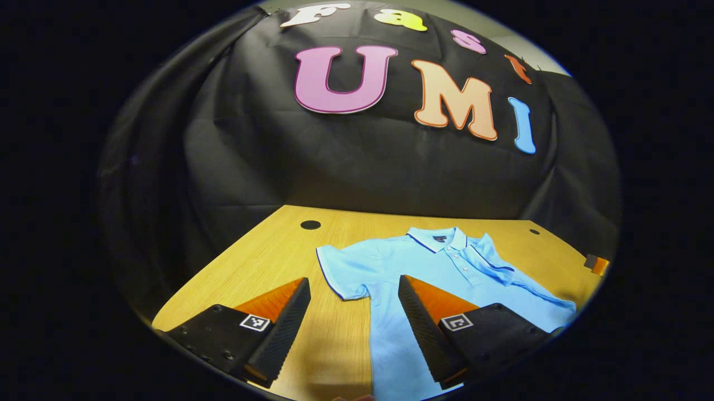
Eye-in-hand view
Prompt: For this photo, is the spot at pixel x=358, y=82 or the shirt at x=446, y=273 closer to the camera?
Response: the shirt at x=446, y=273

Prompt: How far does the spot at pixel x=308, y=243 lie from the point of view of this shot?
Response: 36.2 cm

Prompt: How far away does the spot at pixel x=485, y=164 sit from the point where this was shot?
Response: 47.9 cm

